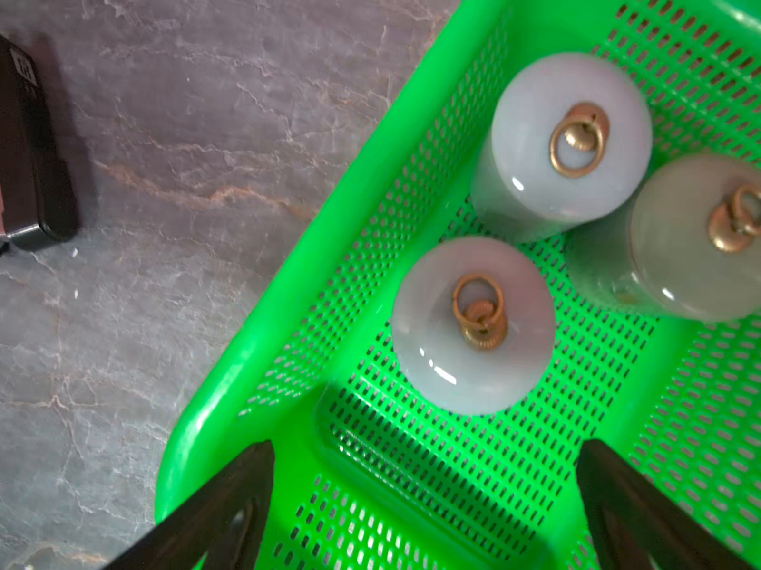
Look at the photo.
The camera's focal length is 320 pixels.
How far do the fingertips need to slide left or right to match up with the bright green plastic basket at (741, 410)? Answer in inches. Just the number. Use signs: + is right. +7
How far is the bright green plastic basket in front of your fingers, counting only the gripper's forward direction? Answer in inches. Just the number. 3
